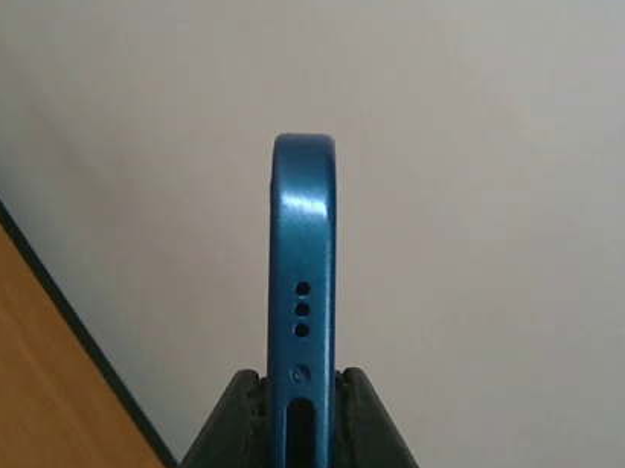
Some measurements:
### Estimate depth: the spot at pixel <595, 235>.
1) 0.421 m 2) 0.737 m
1) 0.421 m

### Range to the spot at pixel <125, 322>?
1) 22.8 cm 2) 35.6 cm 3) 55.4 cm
3) 55.4 cm

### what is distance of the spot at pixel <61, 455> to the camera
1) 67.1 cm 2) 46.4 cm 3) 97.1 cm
2) 46.4 cm

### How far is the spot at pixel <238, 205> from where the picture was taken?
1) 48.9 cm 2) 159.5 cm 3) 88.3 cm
1) 48.9 cm

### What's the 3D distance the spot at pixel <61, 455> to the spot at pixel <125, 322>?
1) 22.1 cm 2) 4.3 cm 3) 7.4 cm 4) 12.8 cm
4) 12.8 cm

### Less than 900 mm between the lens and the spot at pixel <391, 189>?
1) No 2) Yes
2) Yes

